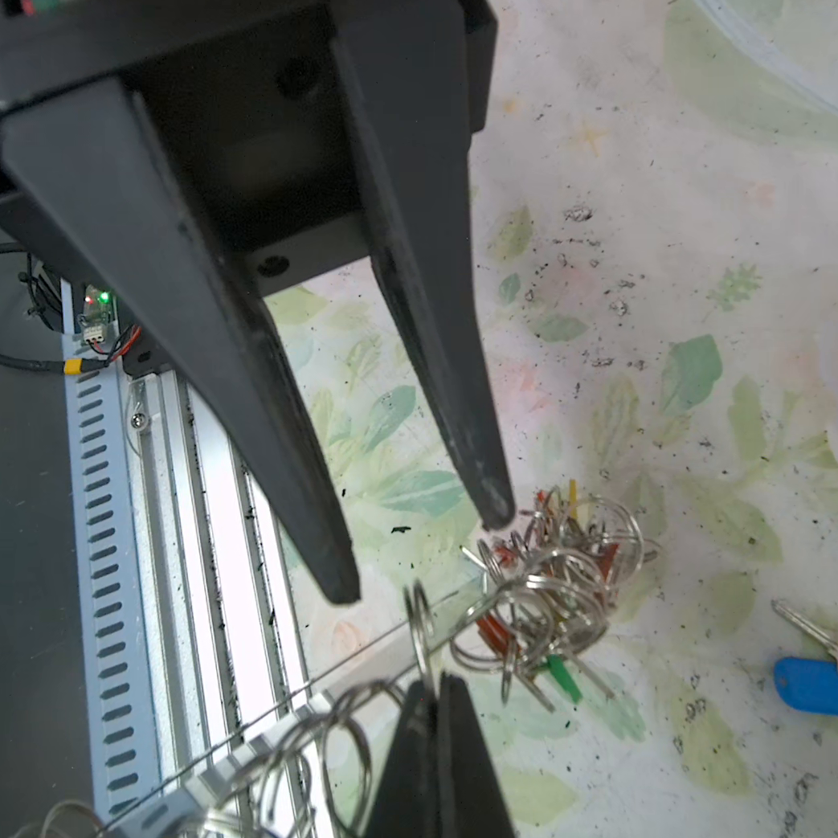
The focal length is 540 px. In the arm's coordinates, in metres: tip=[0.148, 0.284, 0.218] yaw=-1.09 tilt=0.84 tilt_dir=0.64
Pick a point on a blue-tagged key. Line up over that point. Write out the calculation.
Blue-tagged key: at (823, 689)
Where the gripper would land: (496, 645)
Gap right in the picture ≈ 0.154 m
Gap up in the picture ≈ -0.017 m
Picture right, in the arm's axes = (cos(yaw), sin(yaw)) = (cos(-1.09), sin(-1.09)) = (0.462, -0.887)
Picture up, in the arm's axes = (-sin(yaw), cos(yaw)) = (0.887, 0.462)
Move = gap right * picture right + gap up * picture up = 0.154 * (0.462, -0.887) + (-0.017) * (0.887, 0.462) = (0.056, -0.144) m
Goal = tip + move = (0.148, 0.284) + (0.056, -0.144) = (0.204, 0.140) m
Distance to move = sqrt(0.056^2 + (-0.144)^2) = 0.155 m
Lined up to begin with (within 0.02 m)? 0.155 >= 0.02, so no
